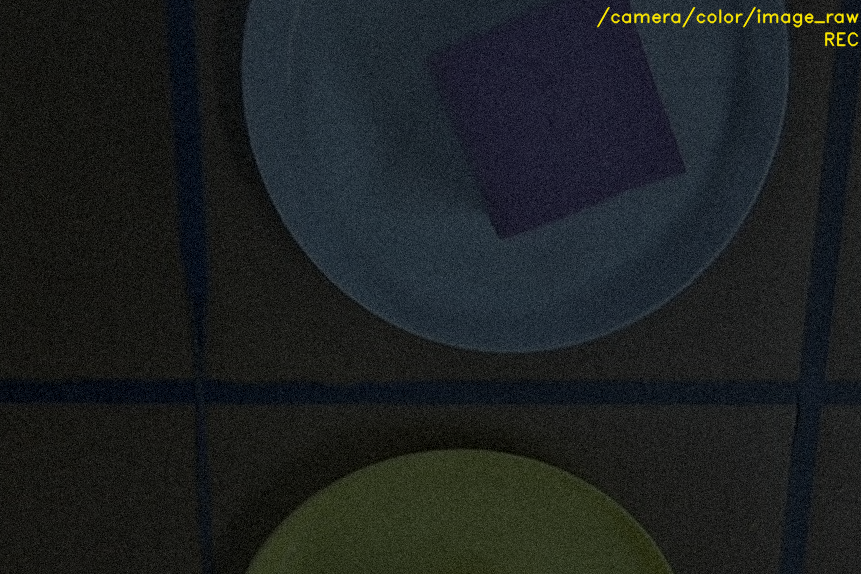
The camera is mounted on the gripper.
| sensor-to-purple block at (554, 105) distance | 26.8cm |
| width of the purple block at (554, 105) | 6.0cm |
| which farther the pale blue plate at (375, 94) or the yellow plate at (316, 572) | The yellow plate |
